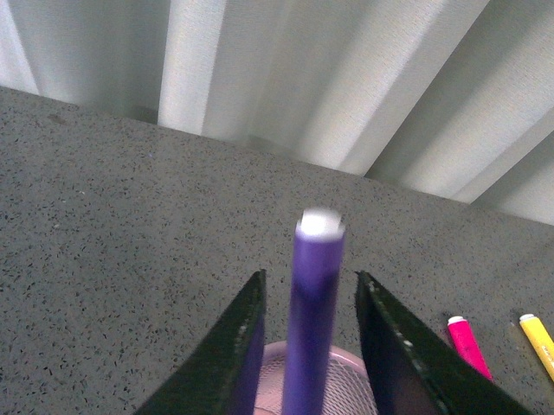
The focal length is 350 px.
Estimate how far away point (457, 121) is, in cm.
36.8
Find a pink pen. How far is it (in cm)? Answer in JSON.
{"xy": [464, 341], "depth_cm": 26.9}
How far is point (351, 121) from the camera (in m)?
0.347
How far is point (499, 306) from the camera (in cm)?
32.6
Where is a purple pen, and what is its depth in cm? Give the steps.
Pixel: (314, 341)
Edge pixels: (290, 310), (333, 314)
Span in the image = √((333 − 290)² + (314 − 310)²) = 43 px
Real span ≈ 1.2 cm
Distance = focal length × real span ÷ span in the image = 350 × 1.2 ÷ 43 = 9.8 cm
